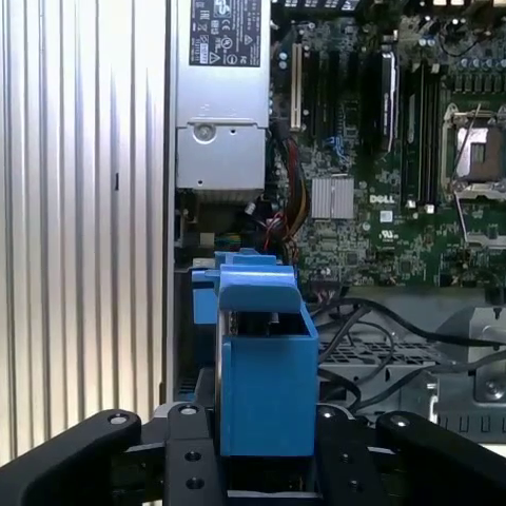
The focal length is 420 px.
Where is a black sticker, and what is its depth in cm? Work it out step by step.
Position in the image: (226, 31)
Edges: (191, 33), (260, 33)
Size in the image = 260 - 191 = 69 px
Real size ~ 5.0 cm
Distance from the camera = focal length * real size / size in the image = 420 * 5.0 / 69 = 30.4 cm
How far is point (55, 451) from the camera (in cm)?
9.2
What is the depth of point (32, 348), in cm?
47.2
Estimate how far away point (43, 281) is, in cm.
47.2
